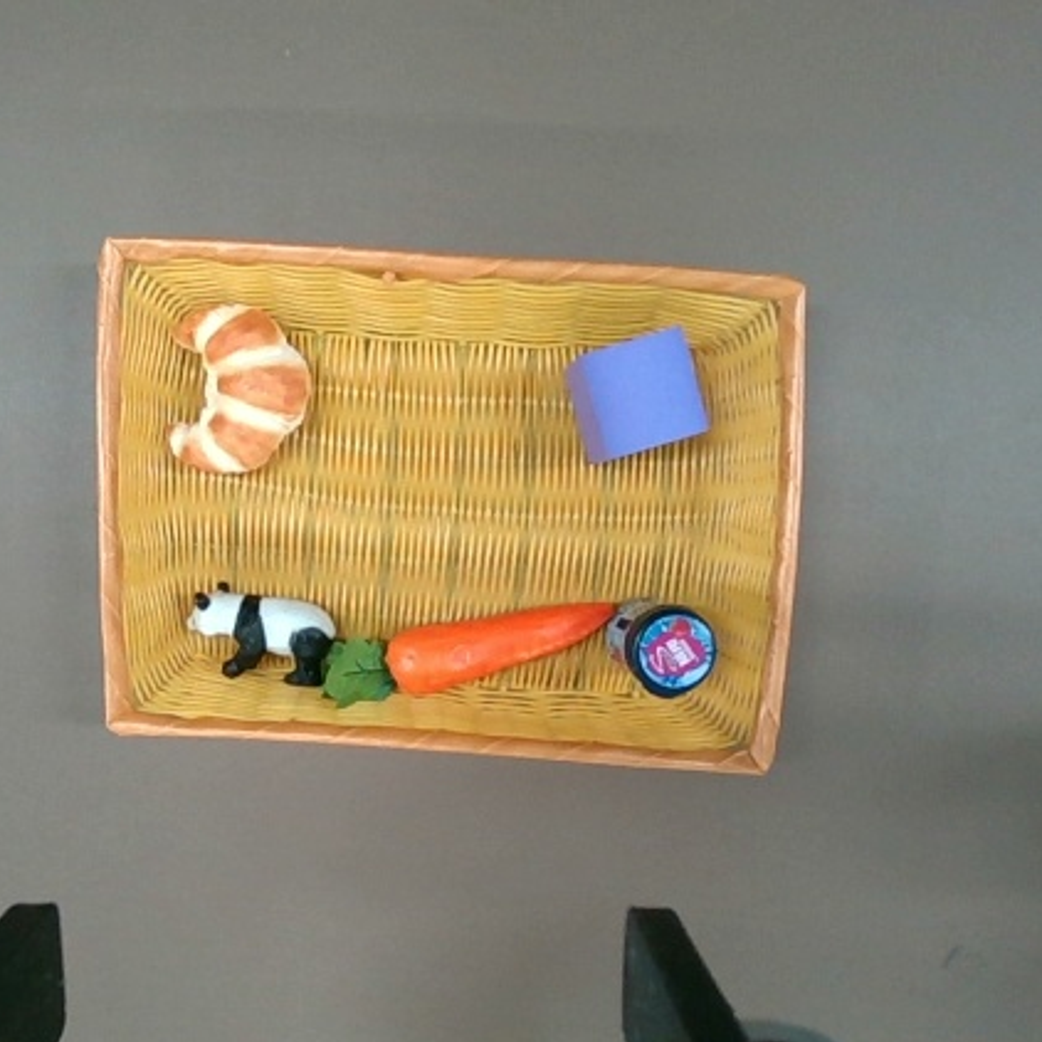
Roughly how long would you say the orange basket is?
0.400 m
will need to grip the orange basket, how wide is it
0.280 m
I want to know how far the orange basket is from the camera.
0.543 m
